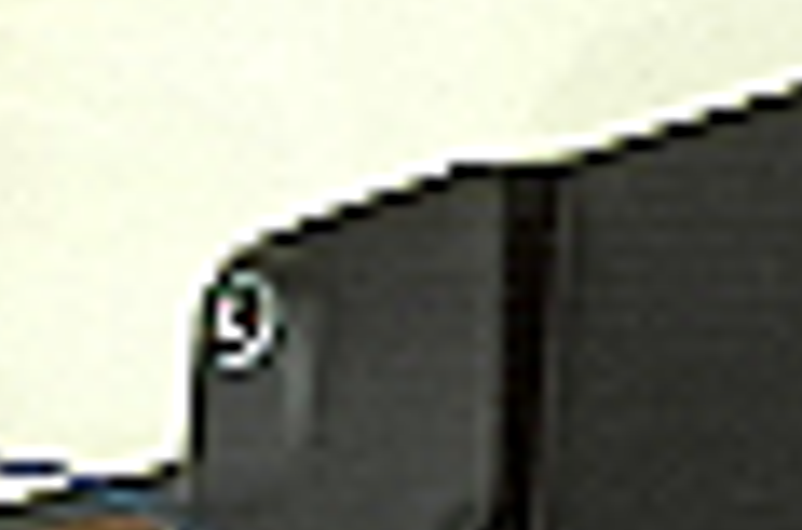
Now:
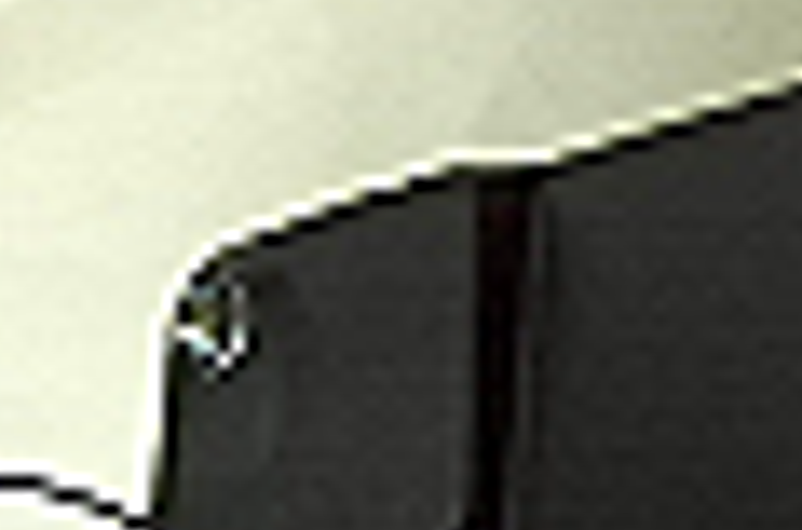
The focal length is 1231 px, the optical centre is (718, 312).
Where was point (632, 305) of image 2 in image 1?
[658, 302]
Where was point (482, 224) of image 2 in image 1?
[510, 222]
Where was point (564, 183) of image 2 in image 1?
[581, 181]
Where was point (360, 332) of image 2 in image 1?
[385, 330]
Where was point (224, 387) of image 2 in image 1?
[249, 381]
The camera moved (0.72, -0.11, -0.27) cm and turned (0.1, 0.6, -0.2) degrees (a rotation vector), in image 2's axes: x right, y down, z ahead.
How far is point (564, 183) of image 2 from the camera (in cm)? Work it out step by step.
Match in image 1: (581, 181)
Lens distortion: small
Without the rotation = (581, 181) rotated by (-0.1, -0.6, 0.2) degrees = (568, 183)
Parallax in x = 568 − 564 = 4 px, too small to triangulate
Depth ≈ 65.8 cm
